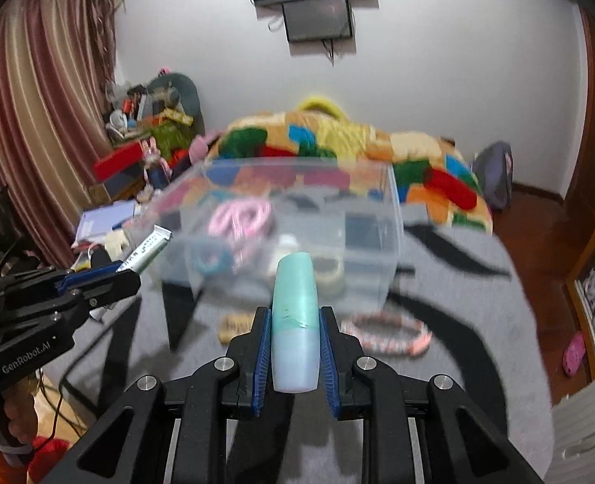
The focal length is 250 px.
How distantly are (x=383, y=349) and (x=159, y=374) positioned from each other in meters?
0.190

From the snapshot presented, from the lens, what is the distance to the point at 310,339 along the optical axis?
106 millimetres

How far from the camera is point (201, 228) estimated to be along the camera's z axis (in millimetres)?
336

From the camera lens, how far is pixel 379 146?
75.9 cm

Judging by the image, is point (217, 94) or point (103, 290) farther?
point (217, 94)

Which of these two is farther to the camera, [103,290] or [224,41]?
[224,41]

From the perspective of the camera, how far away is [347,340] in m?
0.090

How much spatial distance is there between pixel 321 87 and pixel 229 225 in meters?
1.529

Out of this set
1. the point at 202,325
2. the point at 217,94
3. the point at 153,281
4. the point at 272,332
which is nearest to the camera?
the point at 272,332

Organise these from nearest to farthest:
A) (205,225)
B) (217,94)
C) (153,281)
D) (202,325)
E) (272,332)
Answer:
(272,332)
(202,325)
(153,281)
(205,225)
(217,94)

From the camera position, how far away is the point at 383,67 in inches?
49.10

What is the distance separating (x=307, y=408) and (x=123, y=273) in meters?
0.155

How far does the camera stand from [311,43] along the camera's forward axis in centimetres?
123.4

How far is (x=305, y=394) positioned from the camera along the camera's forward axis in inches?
6.29

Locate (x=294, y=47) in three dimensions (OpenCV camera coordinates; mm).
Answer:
(-12, -1246, 1271)

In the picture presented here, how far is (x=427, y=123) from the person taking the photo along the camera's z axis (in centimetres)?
141.0

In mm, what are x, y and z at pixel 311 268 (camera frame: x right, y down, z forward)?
(8, 15, 140)

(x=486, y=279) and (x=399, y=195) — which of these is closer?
(x=486, y=279)

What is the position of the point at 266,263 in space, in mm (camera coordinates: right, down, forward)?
(-24, 17, 195)

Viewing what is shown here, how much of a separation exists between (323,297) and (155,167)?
116.6 centimetres

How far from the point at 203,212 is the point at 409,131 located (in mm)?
1617

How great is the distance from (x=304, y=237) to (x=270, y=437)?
215 millimetres

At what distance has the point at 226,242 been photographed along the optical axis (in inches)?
7.46
